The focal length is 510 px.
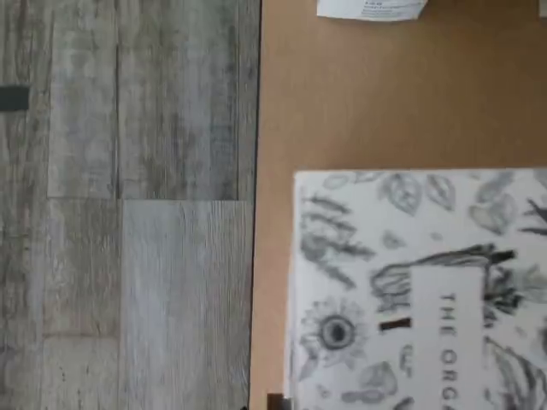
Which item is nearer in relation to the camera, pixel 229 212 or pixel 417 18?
pixel 417 18

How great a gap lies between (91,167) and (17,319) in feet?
0.387

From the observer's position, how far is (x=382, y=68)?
0.979 feet

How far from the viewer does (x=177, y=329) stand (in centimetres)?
36.5

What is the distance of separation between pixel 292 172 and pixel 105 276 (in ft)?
0.536

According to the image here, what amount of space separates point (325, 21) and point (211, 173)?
13.3cm

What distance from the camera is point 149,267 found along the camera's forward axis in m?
0.367

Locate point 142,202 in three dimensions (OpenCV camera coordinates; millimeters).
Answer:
(-99, -8, 370)

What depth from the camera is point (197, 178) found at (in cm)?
37.1

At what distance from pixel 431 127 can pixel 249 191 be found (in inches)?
5.35

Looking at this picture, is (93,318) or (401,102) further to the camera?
(93,318)

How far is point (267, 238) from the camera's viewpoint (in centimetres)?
29.5

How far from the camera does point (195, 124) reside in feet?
1.223

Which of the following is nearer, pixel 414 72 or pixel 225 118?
pixel 414 72

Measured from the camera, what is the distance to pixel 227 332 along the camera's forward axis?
0.366m

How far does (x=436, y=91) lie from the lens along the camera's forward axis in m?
0.298

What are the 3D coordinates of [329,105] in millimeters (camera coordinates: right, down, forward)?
(28, -63, 298)

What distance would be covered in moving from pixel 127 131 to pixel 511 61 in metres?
0.255

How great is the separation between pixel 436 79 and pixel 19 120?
287mm

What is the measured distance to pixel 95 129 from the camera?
1.220 ft

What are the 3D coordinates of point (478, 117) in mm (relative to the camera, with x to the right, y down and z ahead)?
(113, -55, 297)
